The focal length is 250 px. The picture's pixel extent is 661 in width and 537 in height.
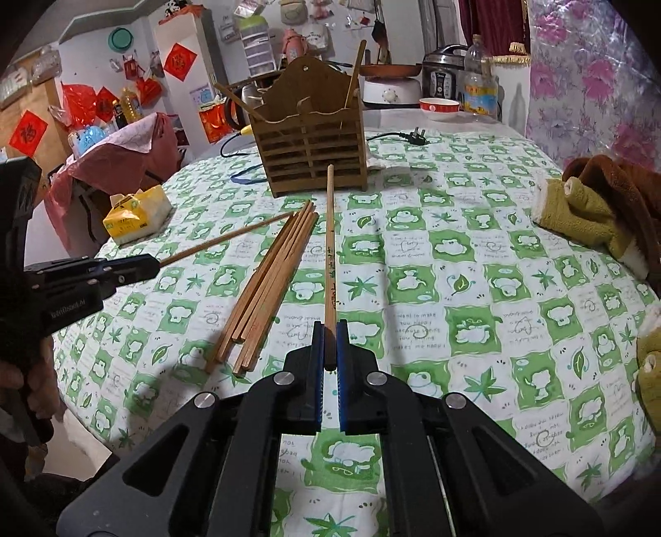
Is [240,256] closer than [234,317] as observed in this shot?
No

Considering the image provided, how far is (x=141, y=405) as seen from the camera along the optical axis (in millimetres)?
155

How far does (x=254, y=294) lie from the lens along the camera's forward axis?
0.235 m

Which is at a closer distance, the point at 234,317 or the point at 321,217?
the point at 234,317

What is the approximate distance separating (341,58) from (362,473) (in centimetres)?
262.4

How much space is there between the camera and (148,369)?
7.24 inches

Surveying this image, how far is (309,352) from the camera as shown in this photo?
0.311 ft

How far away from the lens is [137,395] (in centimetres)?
16.1

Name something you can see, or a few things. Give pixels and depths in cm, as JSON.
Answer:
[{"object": "wooden holder", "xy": [314, 149], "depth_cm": 31.3}]

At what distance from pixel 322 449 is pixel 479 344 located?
0.133 m

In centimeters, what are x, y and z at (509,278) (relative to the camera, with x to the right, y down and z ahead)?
(16.6, 1.3, 19.4)

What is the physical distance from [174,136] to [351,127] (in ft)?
6.716

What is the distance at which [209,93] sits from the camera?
178.8cm

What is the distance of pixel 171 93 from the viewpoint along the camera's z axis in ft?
5.778

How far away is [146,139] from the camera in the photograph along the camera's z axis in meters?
1.270

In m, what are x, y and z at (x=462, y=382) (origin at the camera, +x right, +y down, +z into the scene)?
(0.090, 0.081, 0.143)
